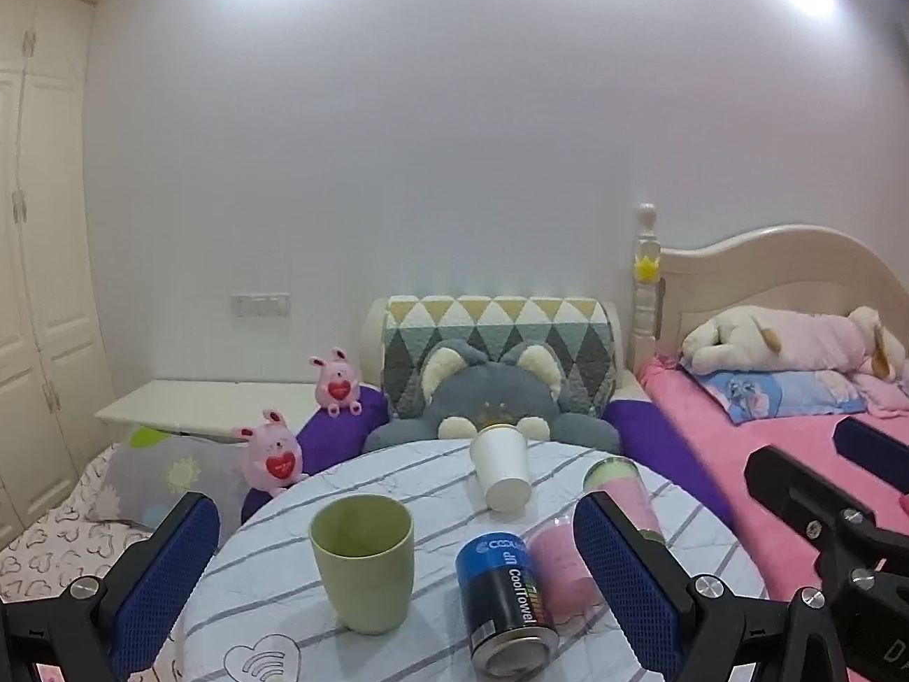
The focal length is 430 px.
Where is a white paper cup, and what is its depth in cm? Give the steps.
Position in the image: (501, 477)
Opposite edges: (475, 472), (529, 467)
Size in the image = √((529 - 475)² + (472 - 467)²) = 54 px
Physical size ≈ 6.1 cm
Depth = focal length × physical size / size in the image = 430 × 6.1 / 54 = 48.6 cm
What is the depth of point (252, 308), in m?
1.512
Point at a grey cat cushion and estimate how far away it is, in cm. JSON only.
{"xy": [491, 400], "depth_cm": 103.9}
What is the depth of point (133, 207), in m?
1.476
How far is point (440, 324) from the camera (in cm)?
122.4
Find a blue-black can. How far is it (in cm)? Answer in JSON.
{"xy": [508, 604], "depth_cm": 26.6}
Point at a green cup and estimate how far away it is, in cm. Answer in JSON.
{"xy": [365, 566], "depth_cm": 27.5}
